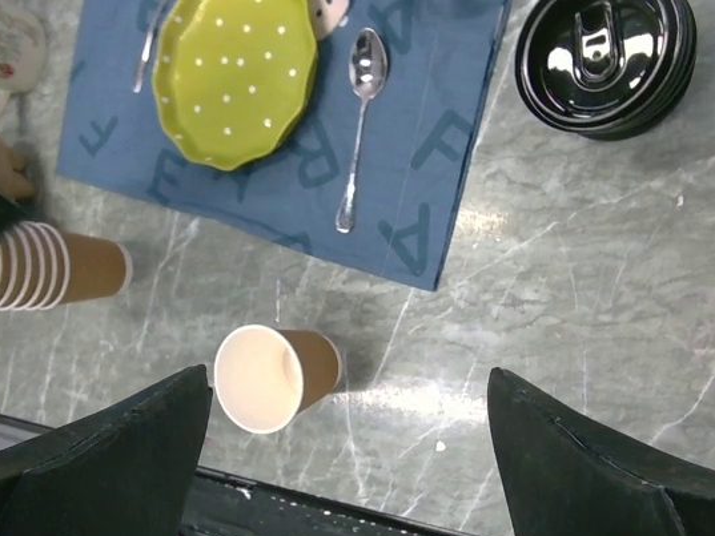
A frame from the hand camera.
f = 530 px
Question: To pass between the lid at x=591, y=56 and the tan paper cup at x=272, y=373 without going around either, which side of the lid should the fingers skim past, left or right?
(a) left
(b) right
Answer: (a) left

Question: Going by the picture, should the lid be shifted right or left to make it more off-centre?
(a) left
(b) right
Answer: (b) right

